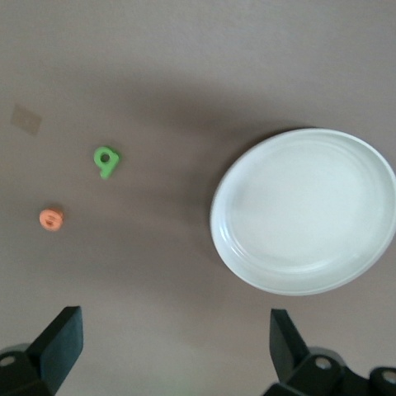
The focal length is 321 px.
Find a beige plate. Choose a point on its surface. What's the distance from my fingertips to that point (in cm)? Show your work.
Where the fingertips would meet: at (179, 315), depth ≈ 16.4 cm
Beige plate: at (307, 211), depth ≈ 35.9 cm
Ahead = object depth − fingertip depth = 35.9 − 16.4 = 19.5 cm
Right of the fingertips ≈ 13.2 cm
Down from the fingertips ≈ -4.6 cm
Straight-line distance = √(ahead² + right² + down²) = √(19.5² + 13.2² + (-4.6)²) = 24.0 cm
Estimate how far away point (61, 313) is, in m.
0.139
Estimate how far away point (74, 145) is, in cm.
34.5
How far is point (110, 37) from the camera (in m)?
0.300
